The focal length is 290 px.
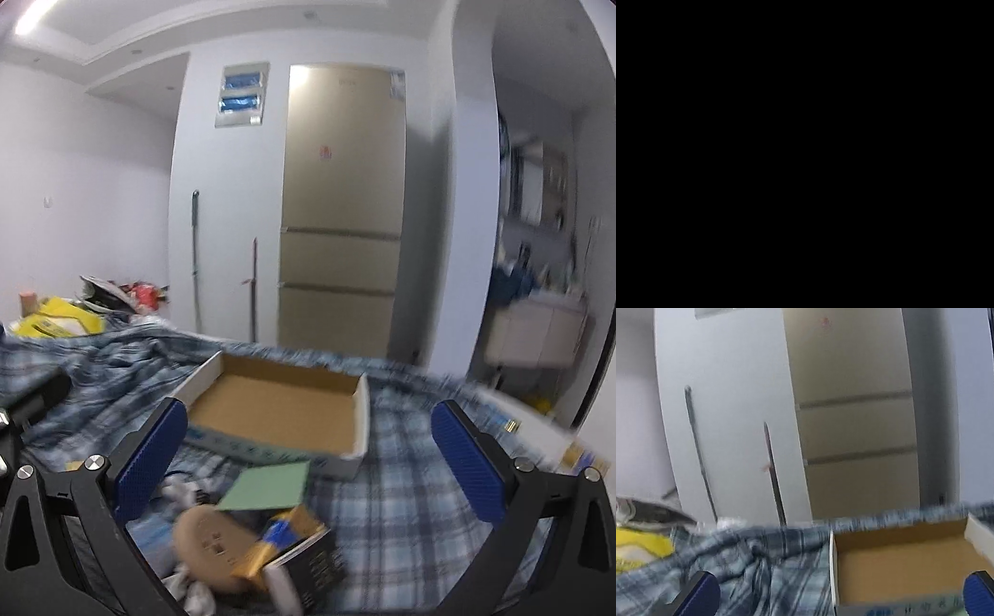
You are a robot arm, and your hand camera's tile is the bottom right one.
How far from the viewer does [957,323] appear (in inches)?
46.83

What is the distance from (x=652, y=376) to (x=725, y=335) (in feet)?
7.721

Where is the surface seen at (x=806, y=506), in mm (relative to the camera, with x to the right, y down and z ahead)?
(11, 283, 1850)

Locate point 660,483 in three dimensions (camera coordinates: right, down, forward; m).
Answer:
(-1.856, 0.236, 3.436)

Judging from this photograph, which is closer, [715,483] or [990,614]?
[990,614]

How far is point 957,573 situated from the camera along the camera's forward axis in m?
0.350

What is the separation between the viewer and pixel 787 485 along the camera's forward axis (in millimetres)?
1836

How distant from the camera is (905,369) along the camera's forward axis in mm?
1195

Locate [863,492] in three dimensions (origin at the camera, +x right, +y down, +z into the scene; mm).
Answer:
(265, 139, 1316)

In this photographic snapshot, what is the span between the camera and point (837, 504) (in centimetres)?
133.6

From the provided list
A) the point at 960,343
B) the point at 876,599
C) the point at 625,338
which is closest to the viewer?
the point at 876,599

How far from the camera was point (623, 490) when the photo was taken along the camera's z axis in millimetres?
2809

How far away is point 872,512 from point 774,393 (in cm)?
91.1

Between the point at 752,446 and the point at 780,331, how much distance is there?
72.6 cm

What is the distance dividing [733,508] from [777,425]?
2.026 ft

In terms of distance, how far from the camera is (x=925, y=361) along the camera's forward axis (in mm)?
1594

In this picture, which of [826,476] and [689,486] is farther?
[689,486]

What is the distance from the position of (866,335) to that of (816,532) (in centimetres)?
97.6

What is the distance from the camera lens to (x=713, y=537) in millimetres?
480

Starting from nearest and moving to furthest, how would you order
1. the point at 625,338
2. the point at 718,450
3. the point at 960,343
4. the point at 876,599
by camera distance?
1. the point at 876,599
2. the point at 960,343
3. the point at 718,450
4. the point at 625,338

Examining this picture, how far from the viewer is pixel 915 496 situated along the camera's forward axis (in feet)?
4.296

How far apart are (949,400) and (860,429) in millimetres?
539
